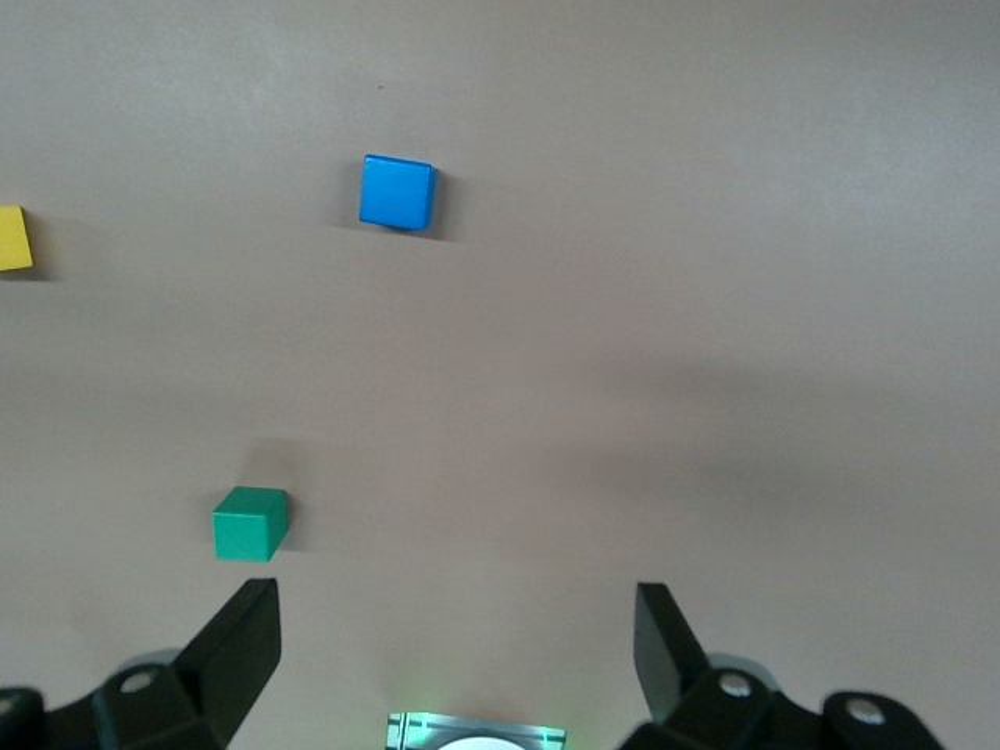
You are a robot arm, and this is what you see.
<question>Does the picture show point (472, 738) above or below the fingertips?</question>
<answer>Below</answer>
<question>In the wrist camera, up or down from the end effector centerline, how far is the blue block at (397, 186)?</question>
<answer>0.168 m up</answer>
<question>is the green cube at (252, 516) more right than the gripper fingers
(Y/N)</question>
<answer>N</answer>
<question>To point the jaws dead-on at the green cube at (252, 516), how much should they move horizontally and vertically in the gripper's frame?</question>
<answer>0.210 m left / 0.106 m down</answer>
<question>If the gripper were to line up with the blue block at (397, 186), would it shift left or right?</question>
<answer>Left</answer>
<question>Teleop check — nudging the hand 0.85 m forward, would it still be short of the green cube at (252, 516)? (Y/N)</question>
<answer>N</answer>
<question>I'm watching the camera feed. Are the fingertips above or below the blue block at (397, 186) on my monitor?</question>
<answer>Below</answer>
